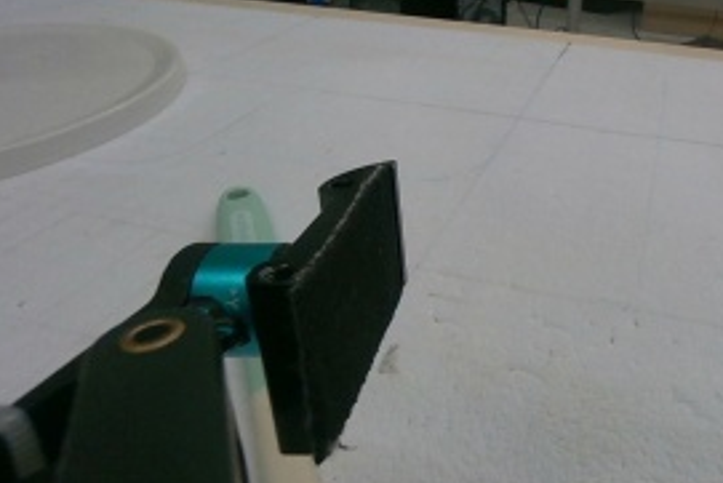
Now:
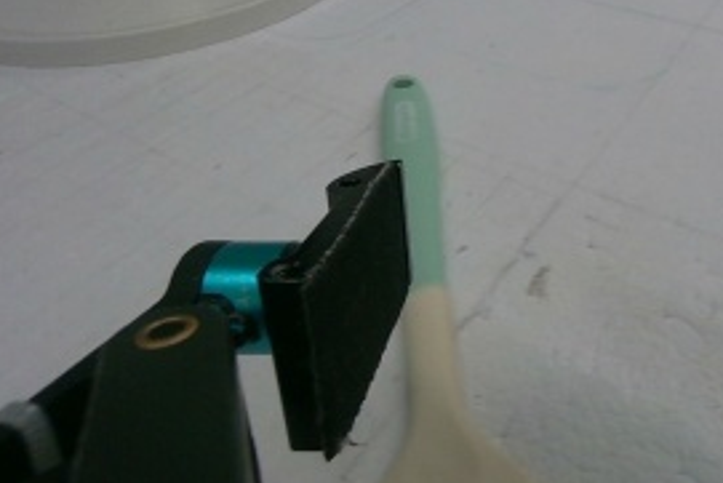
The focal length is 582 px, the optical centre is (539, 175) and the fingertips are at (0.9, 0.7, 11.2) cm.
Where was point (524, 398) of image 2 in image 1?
[383, 470]
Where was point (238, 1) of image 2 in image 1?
[43, 130]
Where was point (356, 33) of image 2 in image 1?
[183, 152]
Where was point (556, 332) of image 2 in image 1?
[409, 402]
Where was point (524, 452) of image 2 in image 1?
out of view
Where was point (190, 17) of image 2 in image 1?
out of view
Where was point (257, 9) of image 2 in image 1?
[67, 137]
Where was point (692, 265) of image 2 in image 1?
[529, 321]
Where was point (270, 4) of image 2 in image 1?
[83, 130]
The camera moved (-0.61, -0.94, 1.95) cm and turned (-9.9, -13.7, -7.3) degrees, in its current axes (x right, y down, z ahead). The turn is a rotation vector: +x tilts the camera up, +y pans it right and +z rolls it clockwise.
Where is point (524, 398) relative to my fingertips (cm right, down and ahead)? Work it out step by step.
Match in image 1: (383, 470)
Lens distortion: small
Corrected for the turn = (383, 470) rotated by (9.9, 13.7, 7.3) degrees = (505, 333)
Shift in y = 333 − 398 = -65 px
Pixels from centre = 333 − 175 = 158 px
Depth = (focal length × move down − pixels from centre × move ahead) ÷ shift = (582 × (-0.94) − 158 × 1.95) ÷ (-65) = (-547.08 − 308.1) ÷ (-65) = -855.18 ÷ (-65) = 13.2 cm
Right of the camera = (x − centre x) × depth ÷ focal length = (524 − 539) × 13.2 ÷ 582 = -0.3 cm
Down from the camera = (y − centre y) × depth ÷ focal length = (398 − 175) × 13.2 ÷ 582 = 5.1 cm
From the fingertips = (right, down, depth) − fingertips = (-0.3, 5.1, 13.2) − (0.9, 0.7, 11.2) = (-1.2, 4.4, 2.0) cm
Would the fingertips close on that exact spot? no
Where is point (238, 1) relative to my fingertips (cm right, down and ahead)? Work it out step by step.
Match in image 1: (43, 130)
Lens distortion: small, but there's too little parallax to triangulate reliably
Depth by eye ≈ 27.2 cm
Right of the camera = (x − centre x) × depth ÷ focal length = (238 − 539) × 27.2 ÷ 582 = -14.1 cm
Down from the camera = (y − centre y) × depth ÷ focal length = (1 − 175) × 27.2 ÷ 582 = -8.1 cm
From the fingertips = (right, down, depth) − fingertips = (-14.1, -8.1, 27.2) − (0.9, 0.7, 11.2) = (-15.0, -8.8, 16.0) cm
Would the fingertips close on that exact spot? no
